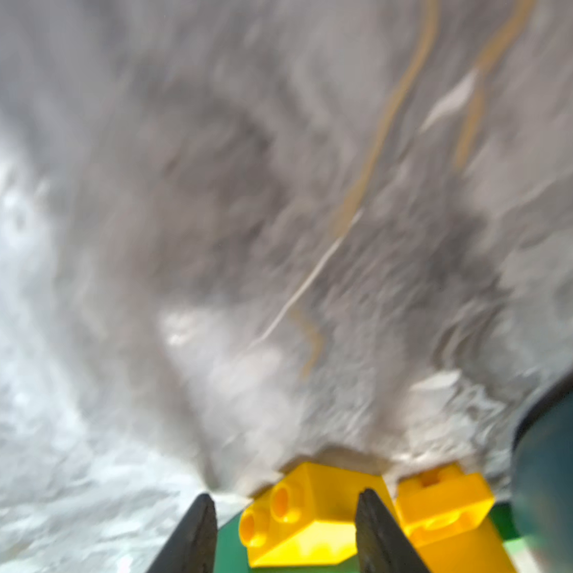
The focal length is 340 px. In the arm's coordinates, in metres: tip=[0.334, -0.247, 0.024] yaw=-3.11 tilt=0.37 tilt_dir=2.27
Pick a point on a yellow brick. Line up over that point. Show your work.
Yellow brick: at (314, 529)
Where the gripper would land: (281, 515)
Gap right in the picture: about 0.007 m
Gap up in the picture: about 0.001 m
Picture right, in the arm's axes = (cos(yaw), sin(yaw)) = (cos(-3.11), sin(-3.11)) = (-1.000, -0.032)
Picture up, in the arm's axes = (-sin(yaw), cos(yaw)) = (0.032, -1.000)
Move = gap right * picture right + gap up * picture up = 0.007 * (-1.000, -0.032) + 0.001 * (0.032, -1.000) = (-0.007, -0.001) m
Target = tip + move = (0.334, -0.247) + (-0.007, -0.001) = (0.327, -0.248) m
Distance to move = sqrt((-0.007)^2 + (-0.001)^2) = 0.007 m
Lined up before moving (within 0.02 m)? 0.007 < 0.02, so yes
